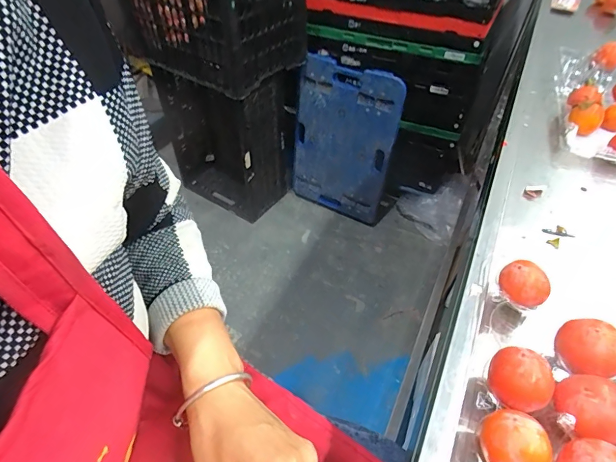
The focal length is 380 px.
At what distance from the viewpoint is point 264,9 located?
3.226ft

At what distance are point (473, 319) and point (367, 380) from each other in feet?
2.961

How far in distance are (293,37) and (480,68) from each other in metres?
0.546

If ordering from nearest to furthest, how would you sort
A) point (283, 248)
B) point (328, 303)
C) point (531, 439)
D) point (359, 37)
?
1. point (531, 439)
2. point (359, 37)
3. point (328, 303)
4. point (283, 248)

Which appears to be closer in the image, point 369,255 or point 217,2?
point 217,2

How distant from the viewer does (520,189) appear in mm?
453

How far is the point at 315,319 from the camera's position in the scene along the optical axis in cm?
127.9

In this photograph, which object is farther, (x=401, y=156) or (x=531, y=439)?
(x=401, y=156)

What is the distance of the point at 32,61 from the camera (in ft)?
0.576

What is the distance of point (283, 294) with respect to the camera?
1.336 m

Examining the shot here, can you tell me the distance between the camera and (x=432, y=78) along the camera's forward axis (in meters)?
1.180

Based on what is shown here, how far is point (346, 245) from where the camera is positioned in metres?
1.471

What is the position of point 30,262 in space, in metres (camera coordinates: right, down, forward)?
(-0.117, 0.013, 0.162)

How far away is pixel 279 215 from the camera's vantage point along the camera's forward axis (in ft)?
5.083

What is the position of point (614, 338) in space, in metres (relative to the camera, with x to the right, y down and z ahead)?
(0.218, 0.077, 0.274)

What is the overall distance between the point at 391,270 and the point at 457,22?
0.792 metres

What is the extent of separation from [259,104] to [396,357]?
914mm

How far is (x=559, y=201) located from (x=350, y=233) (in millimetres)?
1098

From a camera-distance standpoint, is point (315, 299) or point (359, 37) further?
point (315, 299)

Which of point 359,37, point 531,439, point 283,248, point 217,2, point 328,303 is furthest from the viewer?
point 283,248

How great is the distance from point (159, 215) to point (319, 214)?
1.228m

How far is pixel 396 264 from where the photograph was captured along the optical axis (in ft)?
4.655

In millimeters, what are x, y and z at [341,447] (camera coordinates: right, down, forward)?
(31, 203, 362)
